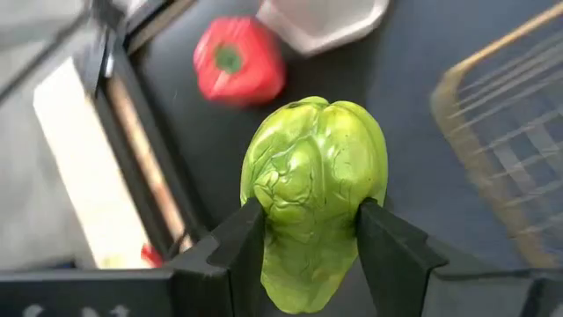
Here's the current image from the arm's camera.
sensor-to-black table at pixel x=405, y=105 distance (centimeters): 27.0
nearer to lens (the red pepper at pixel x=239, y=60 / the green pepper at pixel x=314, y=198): green pepper
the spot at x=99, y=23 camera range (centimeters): 34.8
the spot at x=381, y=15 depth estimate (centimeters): 26.3
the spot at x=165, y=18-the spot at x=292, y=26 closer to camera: spot at x=292, y=26
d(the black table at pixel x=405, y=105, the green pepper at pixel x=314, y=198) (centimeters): 21.4
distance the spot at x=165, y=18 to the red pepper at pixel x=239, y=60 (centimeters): 17.9
